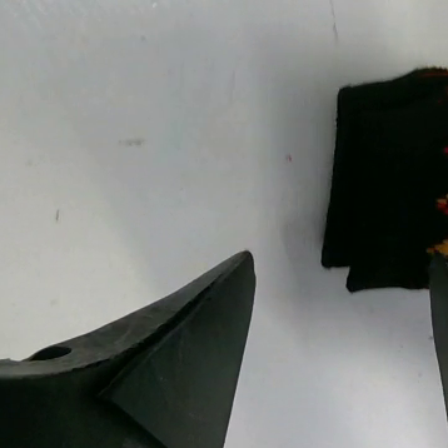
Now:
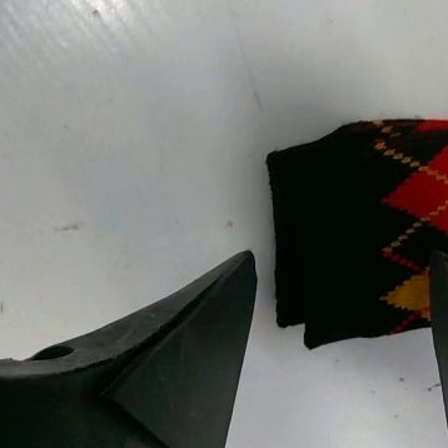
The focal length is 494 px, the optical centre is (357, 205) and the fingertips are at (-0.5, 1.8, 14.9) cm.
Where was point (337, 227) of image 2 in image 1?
[396, 171]
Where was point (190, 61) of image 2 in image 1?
out of view
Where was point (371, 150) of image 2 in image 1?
[442, 97]
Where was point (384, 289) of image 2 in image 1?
[432, 242]
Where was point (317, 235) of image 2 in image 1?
[375, 178]
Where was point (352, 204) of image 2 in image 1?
[414, 150]
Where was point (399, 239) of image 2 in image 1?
out of view
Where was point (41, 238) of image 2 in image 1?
[105, 149]
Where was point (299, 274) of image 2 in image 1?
[352, 215]
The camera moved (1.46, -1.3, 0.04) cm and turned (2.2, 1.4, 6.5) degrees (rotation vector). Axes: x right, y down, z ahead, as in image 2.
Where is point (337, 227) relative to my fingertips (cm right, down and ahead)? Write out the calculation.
In image 1: (396, 171)
Lens distortion: small
With the camera's turn undone = (396, 171) rotated by (-2.2, -1.4, -6.5) degrees = (381, 187)
Disparity in x = 381 - 337 = 44 px
Pixels from centre = 381 - 357 = 24 px
Depth = (focal length * move right - pixels from centre * move ahead) / disparity = (494 * 1.46 - 24 * 0.04) / 44 = (721.24 - 0.96) / 44 = 720.28 / 44 = 16.4 cm
Right of the camera = (x - centre x) * depth / focal length = (337 - 357) * 16.4 / 494 = -0.7 cm
Down from the camera = (y - centre y) * depth / focal length = (227 - 205) * 16.4 / 494 = 0.7 cm
From the fingertips = (right, down, depth) - fingertips = (-0.7, 0.7, 16.4) - (-0.5, 1.8, 14.9) = (-0.2, -1.1, 1.5) cm
If I closed now, would that point be between the fingertips? no
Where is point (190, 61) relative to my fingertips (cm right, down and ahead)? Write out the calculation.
In image 1: out of view, so can't triangulate
Depth by eye: about 14.1 cm
Right of the camera = (x - centre x) * depth / focal length = (190 - 357) * 14.1 / 494 = -4.8 cm
Down from the camera = (y - centre y) * depth / focal length = (61 - 205) * 14.1 / 494 = -4.1 cm
From the fingertips = (right, down, depth) - fingertips = (-4.8, -4.1, 14.1) - (-0.5, 1.8, 14.9) = (-4.3, -5.9, -0.8) cm
If I closed now, would that point be between the fingertips? no
